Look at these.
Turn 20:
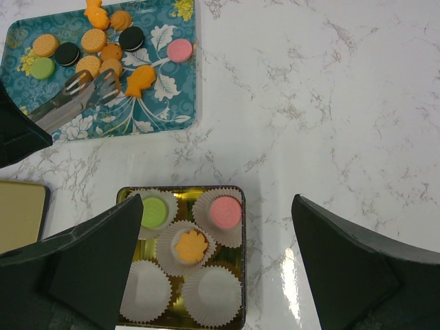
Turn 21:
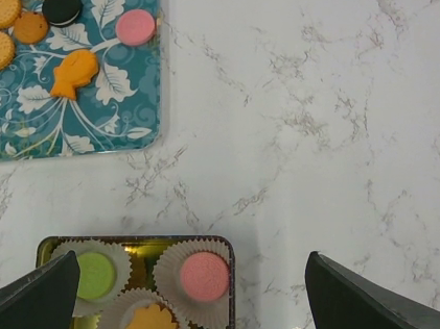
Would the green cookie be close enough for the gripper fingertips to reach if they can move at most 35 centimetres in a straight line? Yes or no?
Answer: Yes
